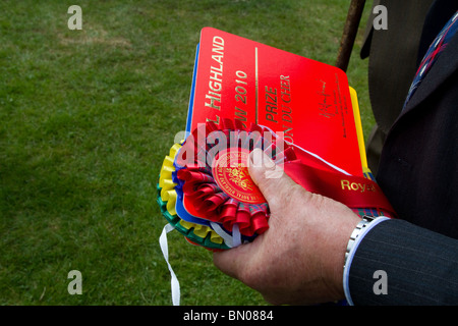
> Guess how far the red rosette at [228, 173] is from the lens. (in centimeters)
58.4
> Work out how far the rosette centre badge at [236, 175] is from the white shirt cuff at [352, 255]. (in centimeters)
14.3
> camera to the red card distance pls
(in centimeters)
65.9
> Not the pixel distance, the real one: how far is the surface at [451, 207] from the red rosette at [228, 173]? (in centimeters)
21.3
